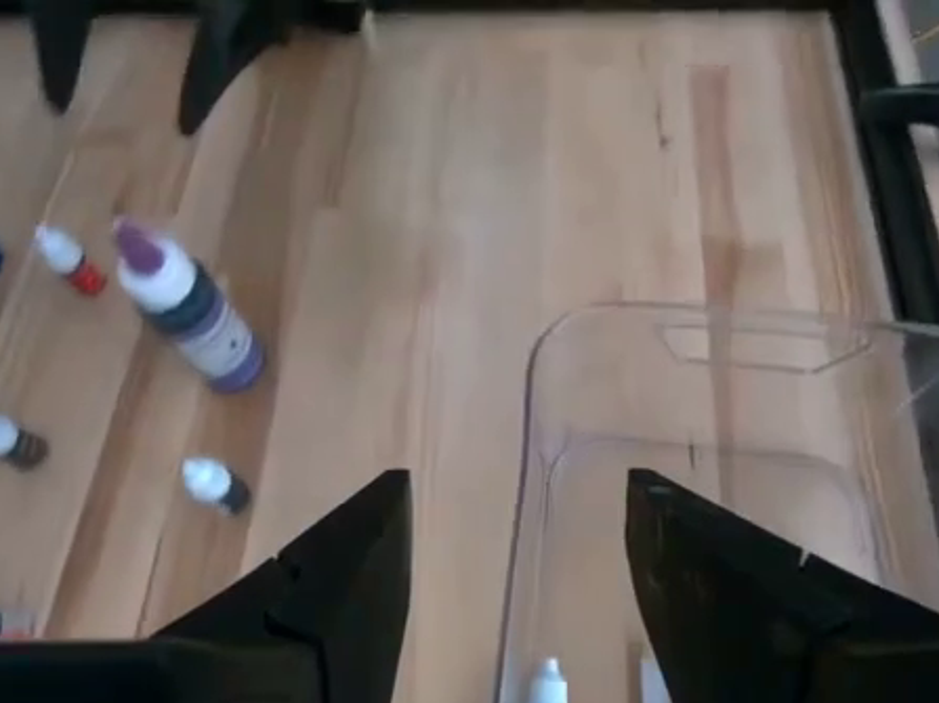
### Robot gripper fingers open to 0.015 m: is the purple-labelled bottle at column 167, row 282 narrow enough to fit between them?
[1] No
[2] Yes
1

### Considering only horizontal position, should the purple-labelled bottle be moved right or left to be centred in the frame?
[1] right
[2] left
1

